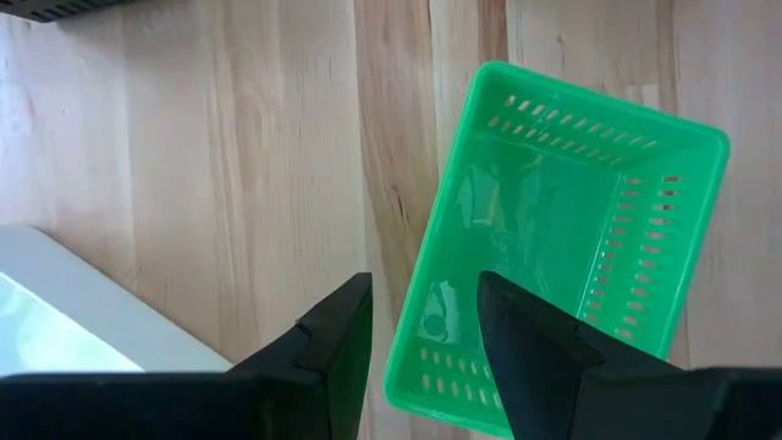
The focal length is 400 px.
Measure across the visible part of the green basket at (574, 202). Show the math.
Physical span ≈ 11.4 cm
Edge pixels: (428, 228), (681, 306)
Span in the image = √((681 - 428)² + (306 - 228)²) = 265 px
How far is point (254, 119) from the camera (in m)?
0.23
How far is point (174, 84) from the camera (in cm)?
22.4
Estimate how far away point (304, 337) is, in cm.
6.8
